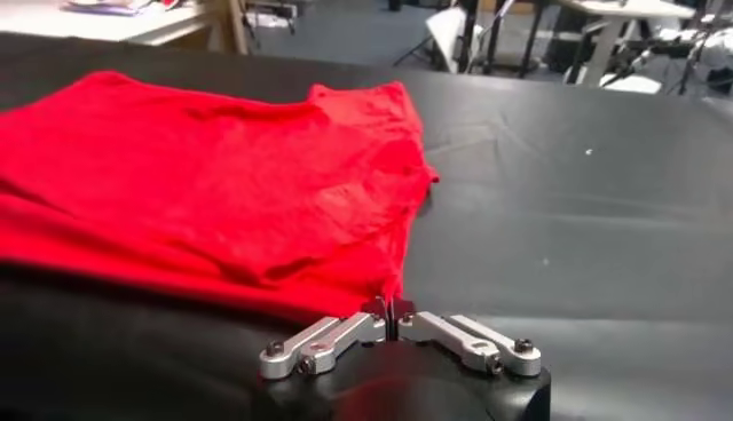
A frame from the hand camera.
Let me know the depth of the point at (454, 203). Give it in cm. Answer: about 35.7 cm
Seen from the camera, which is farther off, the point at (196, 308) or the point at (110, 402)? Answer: the point at (196, 308)
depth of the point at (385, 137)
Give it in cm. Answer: about 42.2 cm
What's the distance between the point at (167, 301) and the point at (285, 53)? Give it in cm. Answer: about 370.9 cm
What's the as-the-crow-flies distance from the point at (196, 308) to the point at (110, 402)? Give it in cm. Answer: about 6.7 cm
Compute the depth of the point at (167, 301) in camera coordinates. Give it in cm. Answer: about 25.6 cm
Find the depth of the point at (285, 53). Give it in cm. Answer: about 354.0 cm
